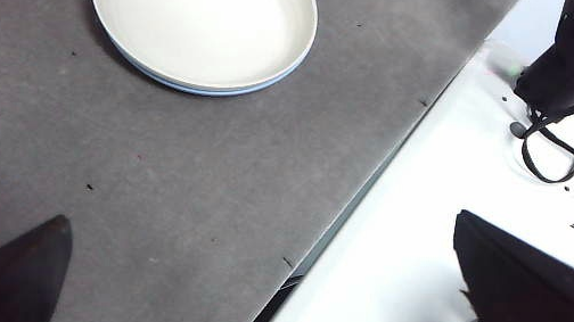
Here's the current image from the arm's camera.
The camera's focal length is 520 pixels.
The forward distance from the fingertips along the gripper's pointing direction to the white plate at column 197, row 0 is 39.5 centimeters.
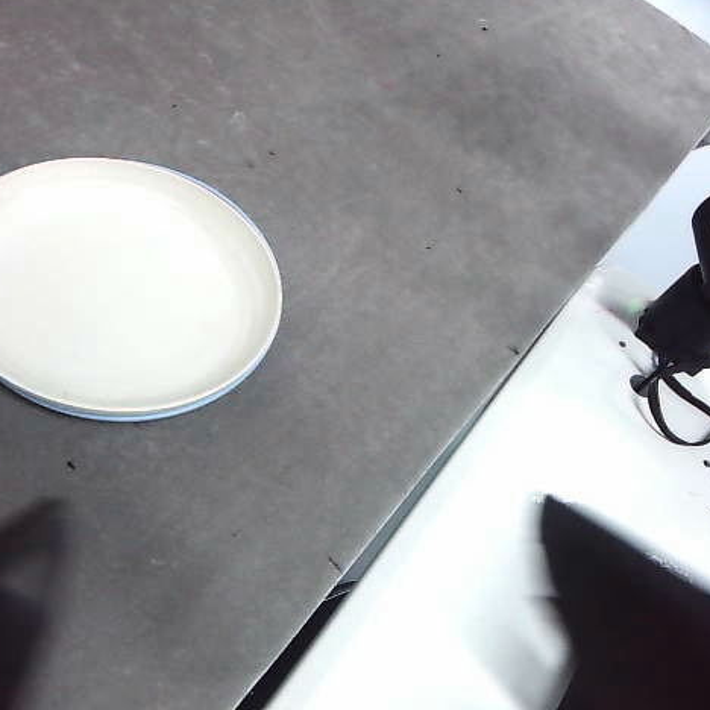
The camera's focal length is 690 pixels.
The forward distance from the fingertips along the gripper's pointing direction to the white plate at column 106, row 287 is 32.8 centimeters.
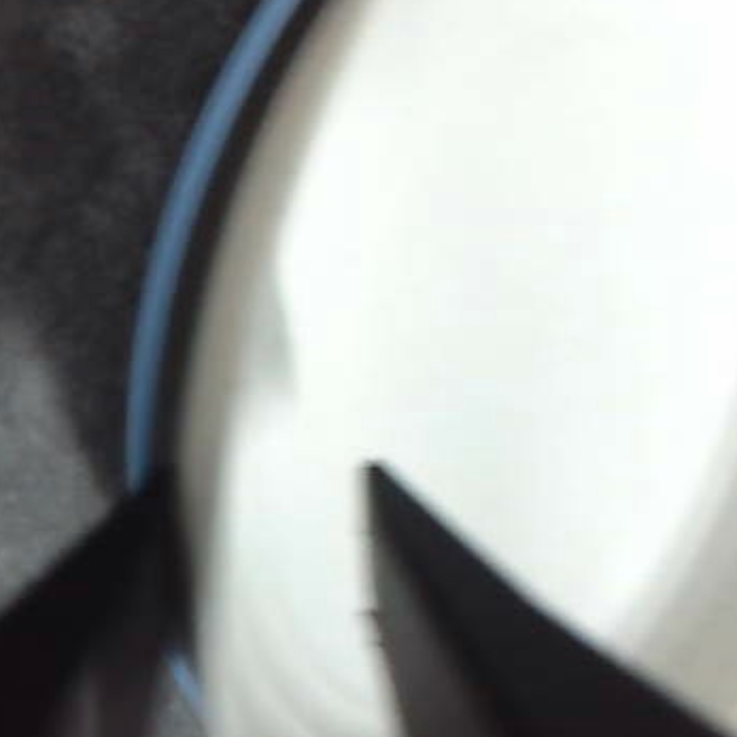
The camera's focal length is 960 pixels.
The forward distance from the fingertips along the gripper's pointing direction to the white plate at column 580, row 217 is 6.7 centimeters.
